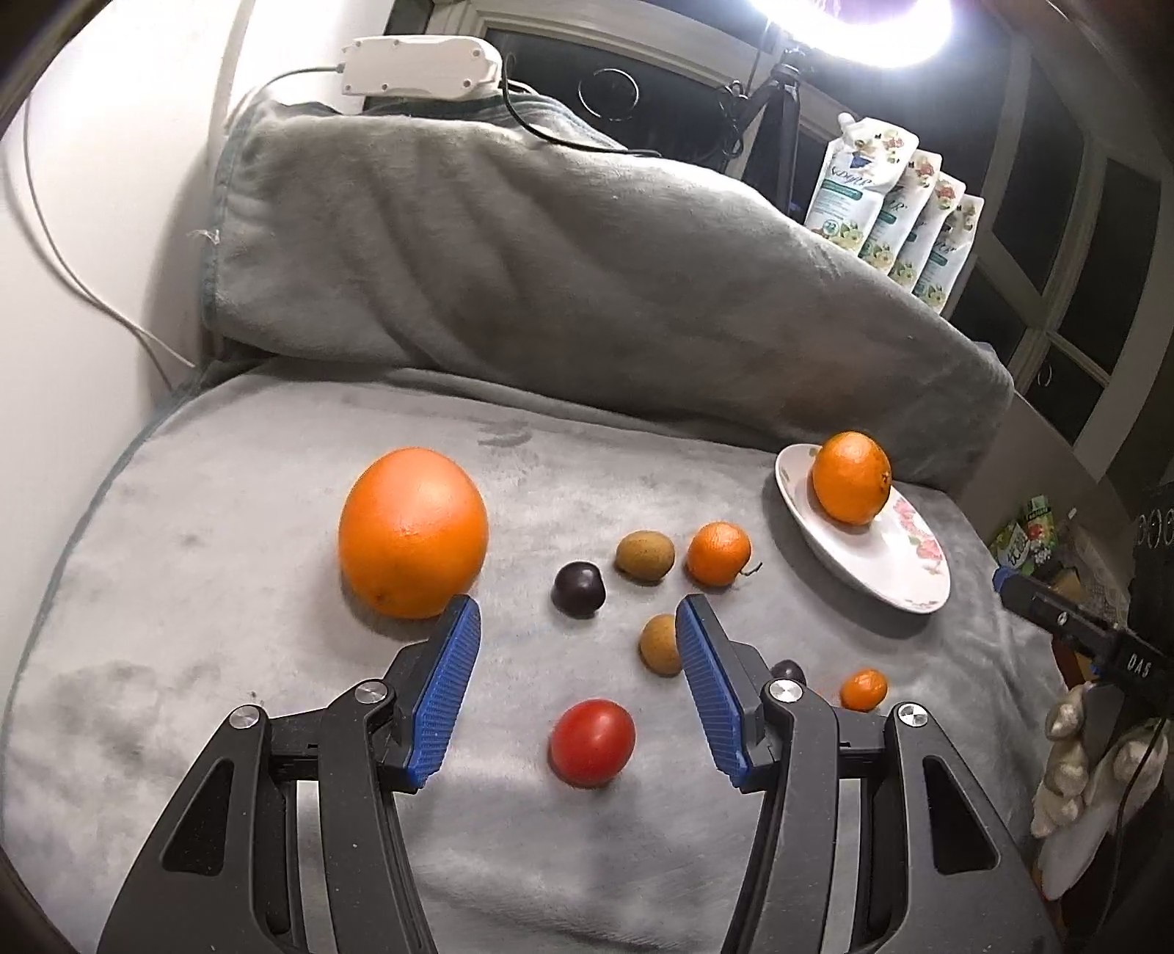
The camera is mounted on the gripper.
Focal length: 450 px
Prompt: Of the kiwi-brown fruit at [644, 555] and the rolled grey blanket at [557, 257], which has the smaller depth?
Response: the kiwi-brown fruit

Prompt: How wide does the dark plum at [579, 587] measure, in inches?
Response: 1.0 in

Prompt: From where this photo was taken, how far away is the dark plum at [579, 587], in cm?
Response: 20.2 cm

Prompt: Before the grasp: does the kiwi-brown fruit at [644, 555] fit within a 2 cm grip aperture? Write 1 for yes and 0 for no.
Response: 0

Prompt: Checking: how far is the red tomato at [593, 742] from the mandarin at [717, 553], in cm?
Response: 12.4 cm

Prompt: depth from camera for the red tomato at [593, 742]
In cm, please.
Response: 13.9 cm

